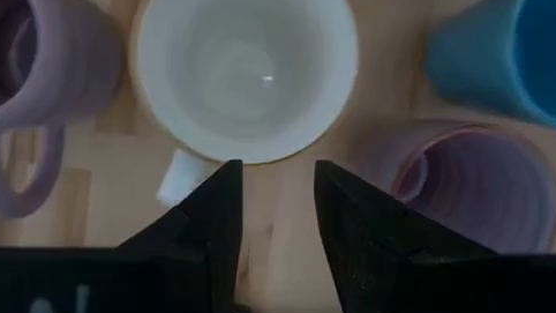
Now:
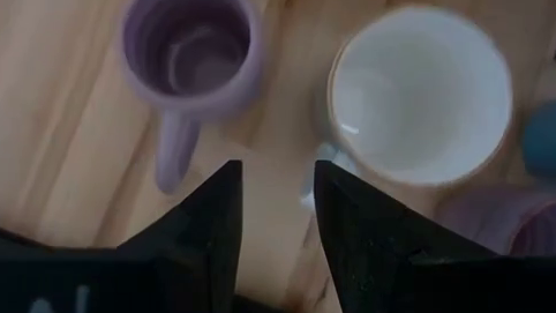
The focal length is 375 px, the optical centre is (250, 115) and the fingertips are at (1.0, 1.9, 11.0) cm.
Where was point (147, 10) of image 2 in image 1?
out of view
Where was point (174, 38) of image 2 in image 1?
[5, 43]
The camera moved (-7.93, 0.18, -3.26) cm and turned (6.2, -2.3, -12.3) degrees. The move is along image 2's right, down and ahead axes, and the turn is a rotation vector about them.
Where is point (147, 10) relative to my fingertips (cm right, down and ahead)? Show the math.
Same point in image 1: out of view, so can't triangulate
Depth ≈ 21.9 cm
Right of the camera = (x − centre x) × depth ÷ focal length = (147 − 250) × 21.9 ÷ 375 = -6.0 cm
Down from the camera = (y − centre y) × depth ÷ focal length = (10 − 115) × 21.9 ÷ 375 = -6.1 cm
From the fingertips = (right, down, depth) − fingertips = (-6.0, -6.1, 21.9) − (1.0, 1.9, 11.0) = (-7.0, -8.0, 10.9) cm
Between the fingers? no
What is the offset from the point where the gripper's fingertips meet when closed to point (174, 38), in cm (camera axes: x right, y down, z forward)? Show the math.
Same point in image 1: (5, 43)
Lens distortion: small
With the camera's turn undone = (5, 43) rotated by (-6.2, 2.3, 12.3) degrees = (46, 39)
Disparity in x = 46 − 174 = -128 px
Pixels from centre = 46 − 250 = -204 px
Depth = (focal length × move right − pixels from centre × move ahead) ÷ disparity = (375 × (-7.93) − (-204) × (-3.26)) ÷ (-128) = (-2973.75 − 665.04) ÷ (-128) = -3638.79 ÷ (-128) = 28.4 cm
Right of the camera = (x − centre x) × depth ÷ focal length = (174 − 250) × 28.4 ÷ 375 = -5.8 cm
Down from the camera = (y − centre y) × depth ÷ focal length = (38 − 115) × 28.4 ÷ 375 = -5.8 cm
From the fingertips = (right, down, depth) − fingertips = (-5.8, -5.8, 28.4) − (1.0, 1.9, 11.0) = (-6.8, -7.7, 17.4) cm
Between the fingers? no
